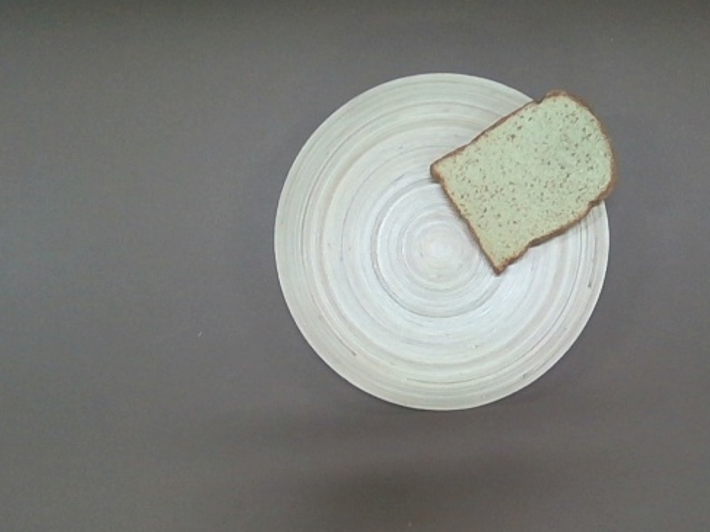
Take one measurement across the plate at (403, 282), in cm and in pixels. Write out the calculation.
Real size ≈ 30.0 cm
Opposite edges: (340, 109), (531, 382)
Size in the image = √((531 − 340)² + (382 − 109)²) = 333 px
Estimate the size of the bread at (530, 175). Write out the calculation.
Real size ≈ 14.2 cm
Opposite edges: (462, 220), (603, 129)
Size in the image = √((603 − 462)² + (220 − 129)²) = 168 px
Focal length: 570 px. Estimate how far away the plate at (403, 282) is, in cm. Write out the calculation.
Distance from the camera = focal length × real size / size in the image = 570 × 30.0 / 333 = 51.4 cm
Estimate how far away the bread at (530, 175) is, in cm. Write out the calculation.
Distance from the camera = focal length × real size / size in the image = 570 × 14.2 / 168 = 48.2 cm
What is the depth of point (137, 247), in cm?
54.1
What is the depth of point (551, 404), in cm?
56.4
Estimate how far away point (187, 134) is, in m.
0.532
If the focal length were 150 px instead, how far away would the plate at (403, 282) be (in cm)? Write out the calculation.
Distance from the camera = focal length × real size / size in the image = 150 × 30.0 / 333 = 13.5 cm
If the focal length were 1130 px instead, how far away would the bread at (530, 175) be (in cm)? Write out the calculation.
Distance from the camera = focal length × real size / size in the image = 1130 × 14.2 / 168 = 95.5 cm
